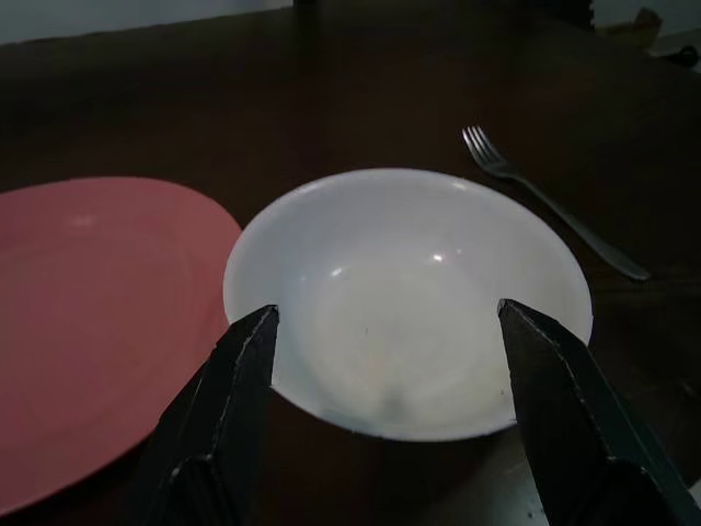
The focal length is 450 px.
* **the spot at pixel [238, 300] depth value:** 19.3 cm.
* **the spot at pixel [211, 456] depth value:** 6.5 cm.
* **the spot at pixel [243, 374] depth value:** 8.3 cm.
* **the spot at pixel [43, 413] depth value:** 19.2 cm.
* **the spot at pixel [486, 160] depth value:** 35.3 cm.
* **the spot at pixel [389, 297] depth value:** 24.3 cm.
